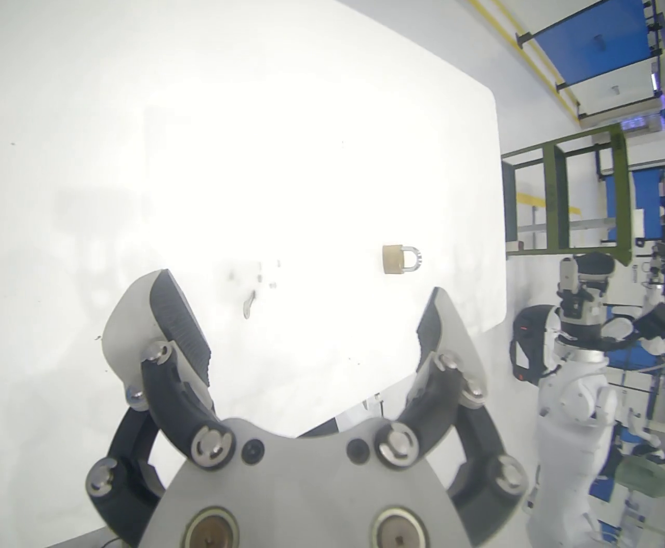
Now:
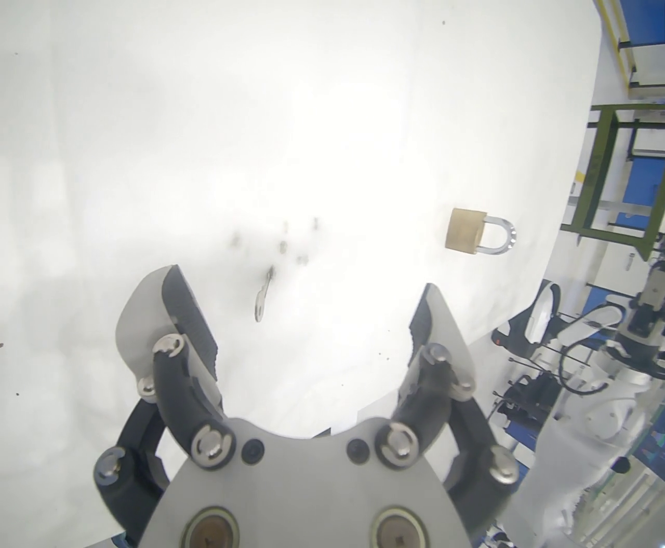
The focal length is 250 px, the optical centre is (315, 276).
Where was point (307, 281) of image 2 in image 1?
[277, 300]
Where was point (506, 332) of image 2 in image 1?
[525, 365]
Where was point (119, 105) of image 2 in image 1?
[169, 215]
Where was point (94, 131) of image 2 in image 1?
[158, 227]
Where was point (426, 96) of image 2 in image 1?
[338, 183]
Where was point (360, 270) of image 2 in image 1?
[315, 292]
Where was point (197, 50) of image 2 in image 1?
[204, 187]
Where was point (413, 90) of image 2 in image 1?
[327, 182]
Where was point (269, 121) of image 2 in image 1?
[242, 212]
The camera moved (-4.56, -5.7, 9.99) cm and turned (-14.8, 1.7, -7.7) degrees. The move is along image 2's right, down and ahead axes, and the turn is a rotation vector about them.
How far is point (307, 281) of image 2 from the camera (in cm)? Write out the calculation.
In image 1: (277, 300)
Lens distortion: small
Without the rotation = (277, 300) rotated by (14.8, -1.7, 7.7) degrees = (270, 229)
Parallax in y = 229 - 281 = -52 px
Pixels from centre = 229 - 276 = -47 px
Depth = (focal length × move down - pixels from centre × move ahead) / parallax = (250 × (-5.7) - (-47) × 9.99) / (-52) = (-1425 - (-469.53)) / (-52) = -955.47 / (-52) = 18.4 cm
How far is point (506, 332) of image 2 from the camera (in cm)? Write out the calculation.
In image 1: (525, 365)
Lens distortion: too large to triangulate
Depth ≈ 226.9 cm
